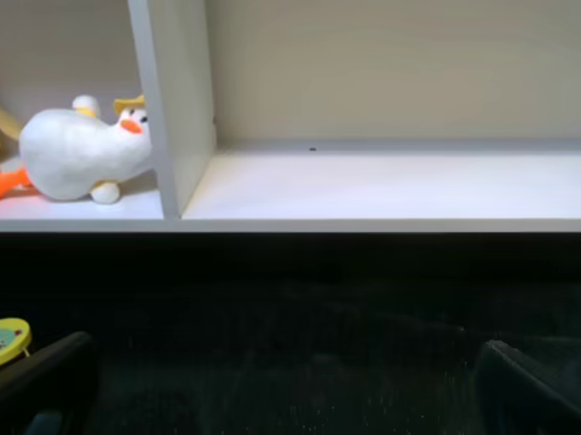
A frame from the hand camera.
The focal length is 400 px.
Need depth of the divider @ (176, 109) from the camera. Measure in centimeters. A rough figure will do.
The camera is 31cm from the divider @ (176, 109).
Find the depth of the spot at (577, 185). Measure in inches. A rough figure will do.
Around 14in.
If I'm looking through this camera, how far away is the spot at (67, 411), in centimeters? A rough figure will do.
It's about 8cm away.
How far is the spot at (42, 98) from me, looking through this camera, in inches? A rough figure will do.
The depth is 17in.
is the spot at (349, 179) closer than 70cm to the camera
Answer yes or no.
Yes.
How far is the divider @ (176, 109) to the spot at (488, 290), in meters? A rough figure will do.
~0.32m
